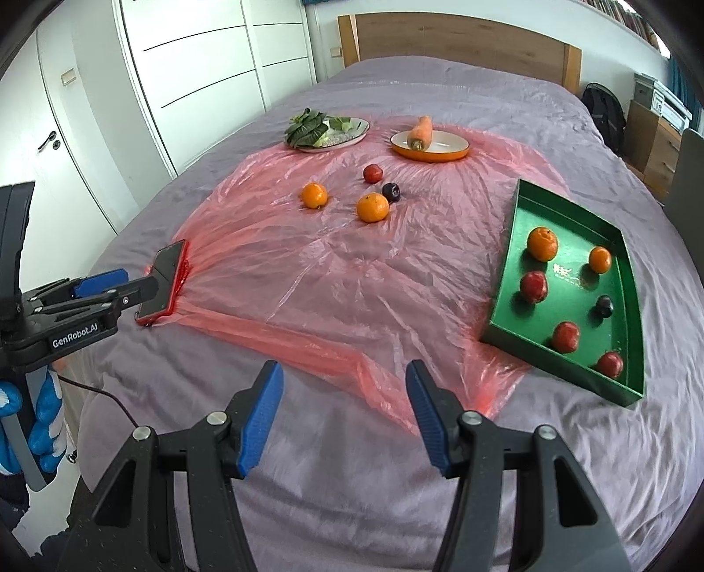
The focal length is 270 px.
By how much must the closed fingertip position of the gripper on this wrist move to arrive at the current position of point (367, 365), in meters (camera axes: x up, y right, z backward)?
(-0.022, 0.019, -0.089)

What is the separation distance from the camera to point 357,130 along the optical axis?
1.982 feet

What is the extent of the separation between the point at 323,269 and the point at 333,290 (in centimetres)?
3.5

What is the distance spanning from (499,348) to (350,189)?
0.326m

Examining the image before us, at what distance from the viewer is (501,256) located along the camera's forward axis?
0.958 feet

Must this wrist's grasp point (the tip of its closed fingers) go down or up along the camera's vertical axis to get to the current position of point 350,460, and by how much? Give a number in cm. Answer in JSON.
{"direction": "down", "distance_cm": 9.6}

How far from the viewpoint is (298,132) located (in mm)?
528

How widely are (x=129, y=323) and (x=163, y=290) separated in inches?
3.24

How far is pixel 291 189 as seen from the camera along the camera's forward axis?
16.91 inches

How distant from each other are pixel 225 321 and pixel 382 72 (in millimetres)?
1456

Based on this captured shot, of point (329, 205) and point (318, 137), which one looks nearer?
point (329, 205)

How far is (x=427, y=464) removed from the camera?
0.581ft

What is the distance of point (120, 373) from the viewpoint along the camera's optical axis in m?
0.264

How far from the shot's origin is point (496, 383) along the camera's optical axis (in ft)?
0.645

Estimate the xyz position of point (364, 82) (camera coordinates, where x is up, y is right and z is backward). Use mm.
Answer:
(1009, 102, -993)

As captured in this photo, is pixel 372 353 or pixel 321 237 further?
pixel 321 237

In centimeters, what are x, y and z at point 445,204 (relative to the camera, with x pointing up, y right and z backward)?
(13.0, 14.7, -35.6)

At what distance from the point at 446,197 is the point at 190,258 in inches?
16.11

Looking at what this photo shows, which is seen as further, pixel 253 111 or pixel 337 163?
pixel 253 111

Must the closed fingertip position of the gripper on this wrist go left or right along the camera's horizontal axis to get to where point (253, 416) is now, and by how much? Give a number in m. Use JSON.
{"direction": "left", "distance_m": 0.031}

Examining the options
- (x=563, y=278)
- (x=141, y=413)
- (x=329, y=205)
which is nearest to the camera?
(x=141, y=413)

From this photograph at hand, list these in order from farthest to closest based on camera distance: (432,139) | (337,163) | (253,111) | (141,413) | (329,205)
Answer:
(253,111)
(432,139)
(337,163)
(329,205)
(141,413)

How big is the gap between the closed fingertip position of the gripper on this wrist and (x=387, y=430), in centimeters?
10.8

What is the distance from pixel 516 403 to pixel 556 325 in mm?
108

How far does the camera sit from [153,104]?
657 millimetres

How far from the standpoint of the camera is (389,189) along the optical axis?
1.258ft

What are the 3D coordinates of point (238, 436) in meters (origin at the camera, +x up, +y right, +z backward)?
(-0.043, -0.032, -0.070)
